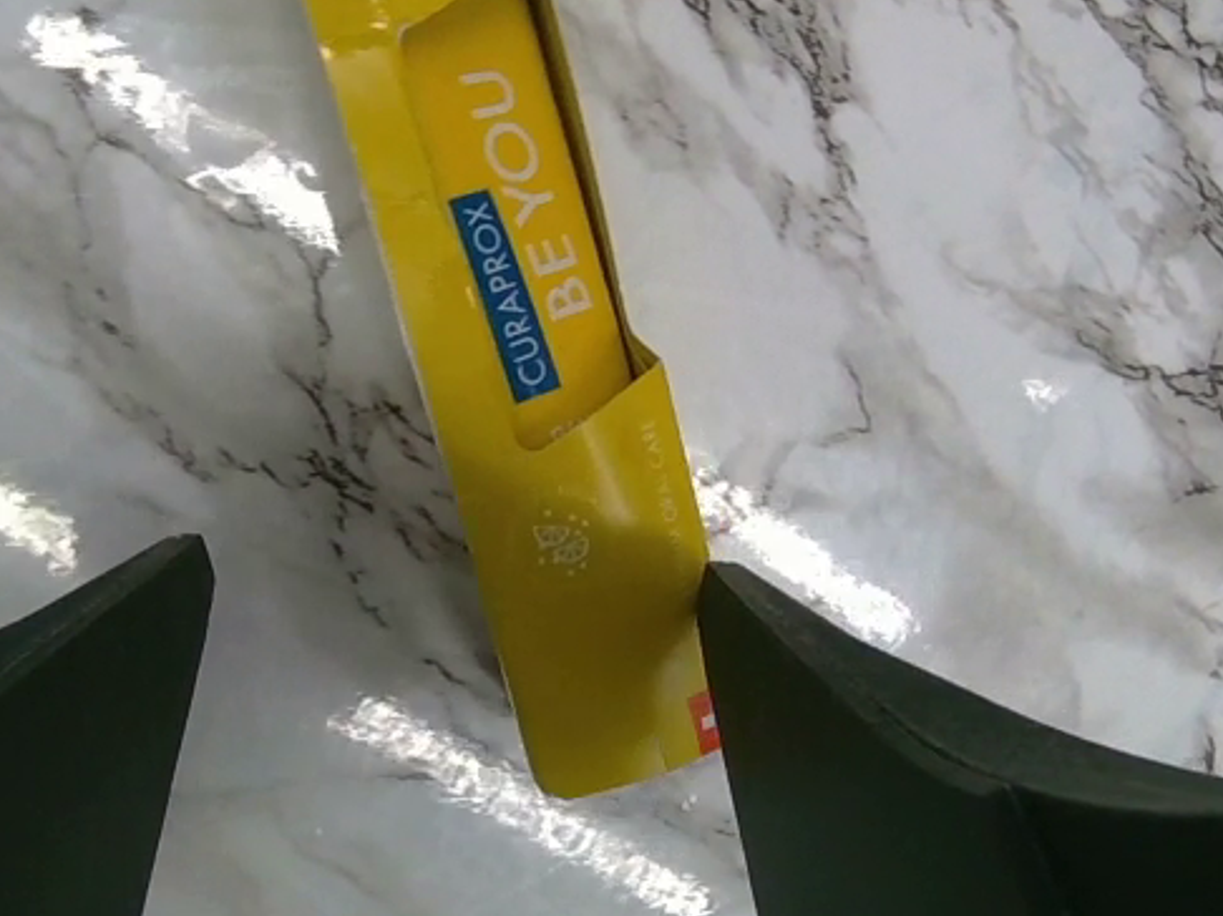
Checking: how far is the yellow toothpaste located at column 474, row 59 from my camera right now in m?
approx. 0.142 m
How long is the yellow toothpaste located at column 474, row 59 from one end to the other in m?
approx. 0.063 m
